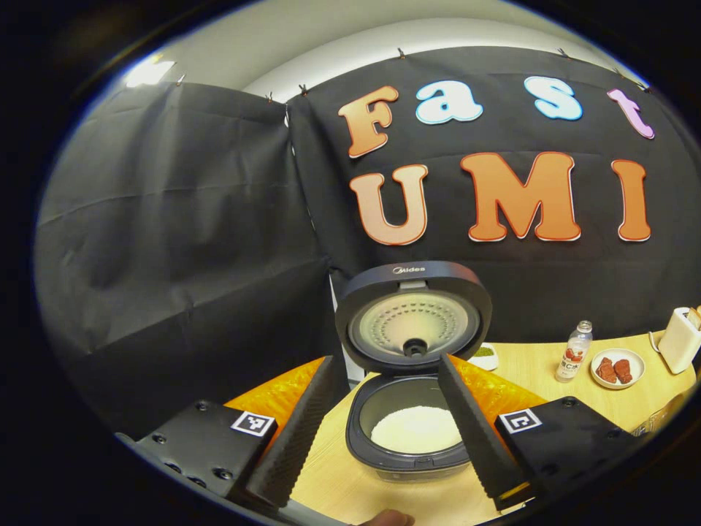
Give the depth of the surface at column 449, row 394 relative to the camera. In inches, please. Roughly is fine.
4

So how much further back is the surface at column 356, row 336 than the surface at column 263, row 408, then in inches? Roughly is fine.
11

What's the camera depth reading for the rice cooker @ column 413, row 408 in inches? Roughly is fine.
15

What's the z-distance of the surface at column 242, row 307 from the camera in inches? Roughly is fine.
28

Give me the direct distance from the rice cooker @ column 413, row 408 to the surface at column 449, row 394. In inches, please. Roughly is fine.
14

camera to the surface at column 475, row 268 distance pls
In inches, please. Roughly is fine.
26

